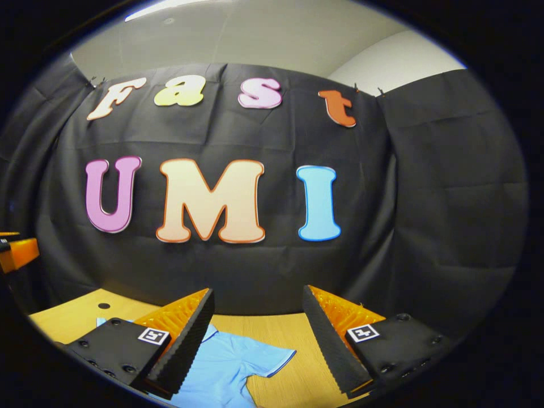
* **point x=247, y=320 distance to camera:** 51.5 cm.
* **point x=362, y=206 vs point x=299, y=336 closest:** Point x=299, y=336.
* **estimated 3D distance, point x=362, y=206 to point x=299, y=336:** 61.2 cm.
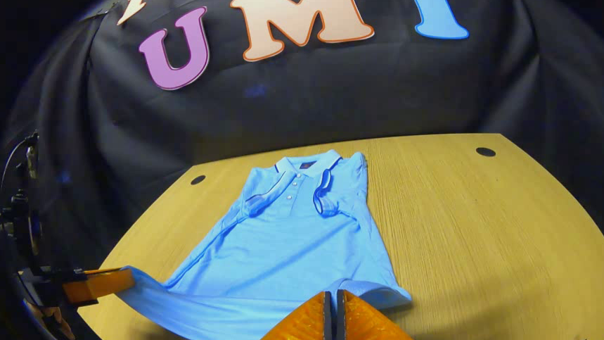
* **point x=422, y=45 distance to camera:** 46.8 cm.
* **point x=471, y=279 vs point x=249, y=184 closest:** Point x=471, y=279.
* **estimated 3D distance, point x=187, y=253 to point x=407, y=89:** 70.7 cm.
